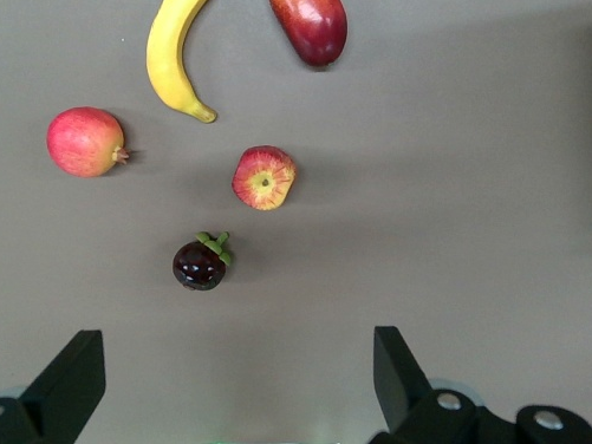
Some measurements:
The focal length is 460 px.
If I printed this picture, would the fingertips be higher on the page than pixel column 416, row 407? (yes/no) yes
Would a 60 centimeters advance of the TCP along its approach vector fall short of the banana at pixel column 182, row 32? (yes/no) no
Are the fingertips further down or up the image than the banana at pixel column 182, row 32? down
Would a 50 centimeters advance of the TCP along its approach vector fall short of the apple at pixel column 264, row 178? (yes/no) no
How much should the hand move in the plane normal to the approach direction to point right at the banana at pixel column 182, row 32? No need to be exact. 8 centimeters to the left and 17 centimeters up
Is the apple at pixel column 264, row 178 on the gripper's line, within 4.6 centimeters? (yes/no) yes
